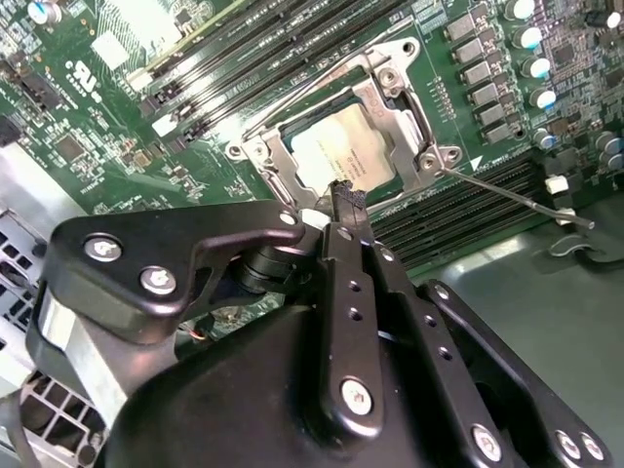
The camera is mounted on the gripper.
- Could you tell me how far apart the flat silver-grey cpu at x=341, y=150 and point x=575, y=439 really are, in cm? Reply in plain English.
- distance from the flat silver-grey cpu at x=341, y=150 to point x=575, y=439 is roughly 13.9 cm
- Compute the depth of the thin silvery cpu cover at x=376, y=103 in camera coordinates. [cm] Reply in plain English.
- The thin silvery cpu cover at x=376, y=103 is at a depth of 16.6 cm.
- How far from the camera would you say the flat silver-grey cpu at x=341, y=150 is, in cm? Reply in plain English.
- The camera is separated from the flat silver-grey cpu at x=341, y=150 by 18.5 cm.
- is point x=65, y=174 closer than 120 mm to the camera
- no
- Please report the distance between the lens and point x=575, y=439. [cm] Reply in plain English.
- Point x=575, y=439 appears at a camera distance of 8.1 cm.
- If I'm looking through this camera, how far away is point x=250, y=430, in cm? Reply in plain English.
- The z-distance from the camera to point x=250, y=430 is 5.7 cm.
